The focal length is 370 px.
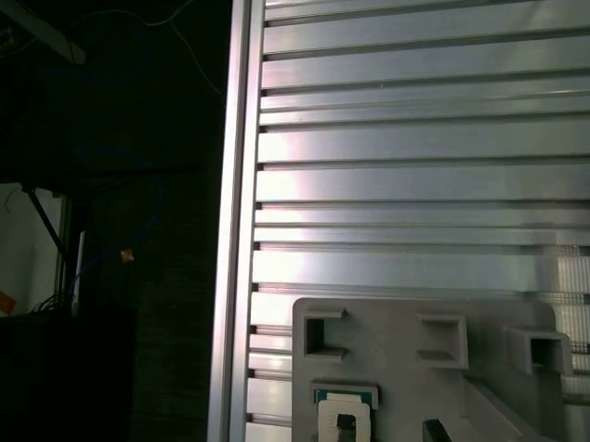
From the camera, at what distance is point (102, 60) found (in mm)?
1414

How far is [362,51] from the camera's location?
34.3cm

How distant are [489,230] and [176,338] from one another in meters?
1.217

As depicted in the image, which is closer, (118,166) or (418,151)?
(418,151)

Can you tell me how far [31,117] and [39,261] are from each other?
1.916ft

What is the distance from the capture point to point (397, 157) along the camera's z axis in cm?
33.5

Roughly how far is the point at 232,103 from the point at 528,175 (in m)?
0.278

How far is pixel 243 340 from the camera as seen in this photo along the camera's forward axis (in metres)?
0.331

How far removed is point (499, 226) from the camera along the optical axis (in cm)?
33.0

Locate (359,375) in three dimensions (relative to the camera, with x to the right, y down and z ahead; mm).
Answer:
(57, 138, 325)

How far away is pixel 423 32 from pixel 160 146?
1.220 m

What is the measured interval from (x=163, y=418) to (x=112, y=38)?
143.2cm

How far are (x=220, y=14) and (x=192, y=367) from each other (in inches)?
51.68

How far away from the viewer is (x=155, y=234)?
1.341 m

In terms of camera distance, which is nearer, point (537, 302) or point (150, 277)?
point (537, 302)

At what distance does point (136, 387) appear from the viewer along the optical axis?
1306mm

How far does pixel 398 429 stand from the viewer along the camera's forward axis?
0.321 metres

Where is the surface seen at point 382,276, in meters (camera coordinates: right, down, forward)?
(0.079, 0.050, 0.330)

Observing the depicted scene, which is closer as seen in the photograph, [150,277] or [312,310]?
[312,310]

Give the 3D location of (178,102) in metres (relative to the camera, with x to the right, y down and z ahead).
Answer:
(-0.436, -0.445, 1.385)

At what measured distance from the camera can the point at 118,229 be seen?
1.354 meters
